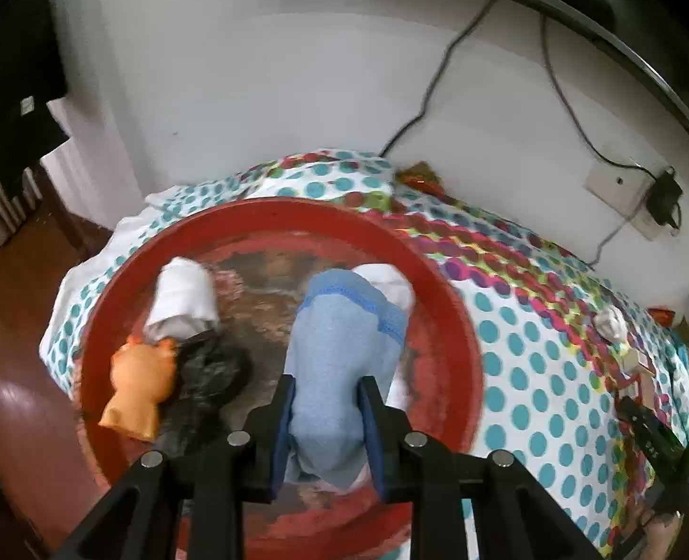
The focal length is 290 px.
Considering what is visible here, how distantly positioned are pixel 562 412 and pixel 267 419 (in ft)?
0.957

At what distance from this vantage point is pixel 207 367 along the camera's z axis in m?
0.178

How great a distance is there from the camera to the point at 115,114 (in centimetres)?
48.1

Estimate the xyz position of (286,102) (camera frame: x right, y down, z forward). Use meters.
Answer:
(-0.084, -0.278, 0.385)

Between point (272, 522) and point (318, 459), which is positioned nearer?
point (318, 459)

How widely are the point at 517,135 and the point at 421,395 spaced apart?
33.7 cm

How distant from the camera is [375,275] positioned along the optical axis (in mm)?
225

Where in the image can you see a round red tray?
(445, 310)

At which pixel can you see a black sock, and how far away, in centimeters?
(211, 372), 17.7 centimeters

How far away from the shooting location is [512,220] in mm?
385

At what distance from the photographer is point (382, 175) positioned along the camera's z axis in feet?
1.200

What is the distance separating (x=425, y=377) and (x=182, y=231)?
26.4 cm

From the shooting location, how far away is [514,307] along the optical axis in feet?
0.931

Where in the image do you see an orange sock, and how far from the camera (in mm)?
(140, 386), 152 mm

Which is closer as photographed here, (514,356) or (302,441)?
(302,441)

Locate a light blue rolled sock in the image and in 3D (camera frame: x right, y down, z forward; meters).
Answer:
(341, 338), at (-0.001, 0.023, 0.113)

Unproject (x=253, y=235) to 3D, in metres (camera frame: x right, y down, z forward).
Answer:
(-0.096, -0.048, 0.299)

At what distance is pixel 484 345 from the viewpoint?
25.0 cm

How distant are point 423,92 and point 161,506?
0.426 metres

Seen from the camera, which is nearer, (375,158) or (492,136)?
(492,136)

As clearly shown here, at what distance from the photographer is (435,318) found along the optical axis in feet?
0.821

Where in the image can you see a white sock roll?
(185, 296)
